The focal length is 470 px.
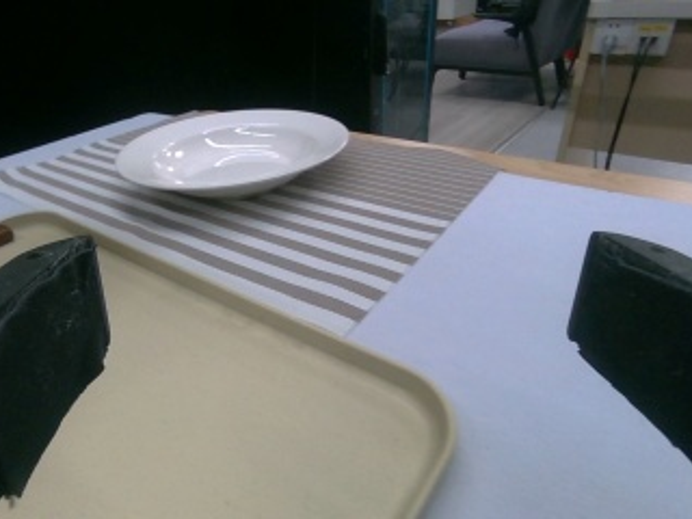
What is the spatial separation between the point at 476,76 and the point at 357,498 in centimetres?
418.6

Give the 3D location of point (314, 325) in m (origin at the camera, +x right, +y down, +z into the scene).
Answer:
(-0.017, 0.034, 0.242)

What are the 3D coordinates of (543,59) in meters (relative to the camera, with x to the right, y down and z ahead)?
(1.221, -1.244, 3.025)

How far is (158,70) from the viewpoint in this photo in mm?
1045

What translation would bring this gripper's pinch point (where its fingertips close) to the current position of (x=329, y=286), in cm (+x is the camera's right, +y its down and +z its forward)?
(-0.9, 1.0, 18.2)

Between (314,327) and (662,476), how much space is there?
153mm

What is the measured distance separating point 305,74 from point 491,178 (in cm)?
114.6

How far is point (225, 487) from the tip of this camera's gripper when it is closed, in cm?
11.4

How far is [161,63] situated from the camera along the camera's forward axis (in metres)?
1.047

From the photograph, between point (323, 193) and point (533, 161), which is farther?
point (533, 161)

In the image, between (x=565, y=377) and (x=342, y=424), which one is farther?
(x=565, y=377)

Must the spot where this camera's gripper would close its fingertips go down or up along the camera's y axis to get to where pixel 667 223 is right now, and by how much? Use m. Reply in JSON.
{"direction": "up", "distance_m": 0.032}

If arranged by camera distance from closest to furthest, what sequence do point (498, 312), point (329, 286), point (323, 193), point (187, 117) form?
point (498, 312)
point (329, 286)
point (323, 193)
point (187, 117)

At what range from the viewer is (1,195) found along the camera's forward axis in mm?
428

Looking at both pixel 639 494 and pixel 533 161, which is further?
pixel 533 161

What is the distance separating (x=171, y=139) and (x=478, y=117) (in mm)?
2805

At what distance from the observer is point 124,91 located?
3.203ft

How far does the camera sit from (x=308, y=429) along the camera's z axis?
20.1cm

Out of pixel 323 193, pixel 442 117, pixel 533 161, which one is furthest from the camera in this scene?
pixel 442 117

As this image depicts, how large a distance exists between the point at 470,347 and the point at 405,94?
5.785 ft

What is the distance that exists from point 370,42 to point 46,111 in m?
1.012

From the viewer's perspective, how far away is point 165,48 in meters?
1.051

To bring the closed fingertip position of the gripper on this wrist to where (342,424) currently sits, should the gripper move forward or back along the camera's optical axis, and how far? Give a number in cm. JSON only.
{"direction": "forward", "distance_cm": 9.1}

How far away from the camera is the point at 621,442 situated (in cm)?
20.1

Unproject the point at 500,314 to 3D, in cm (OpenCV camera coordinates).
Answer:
(8.5, 3.1, 27.1)

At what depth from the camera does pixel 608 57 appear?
1327 millimetres

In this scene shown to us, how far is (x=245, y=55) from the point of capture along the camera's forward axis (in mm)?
1261
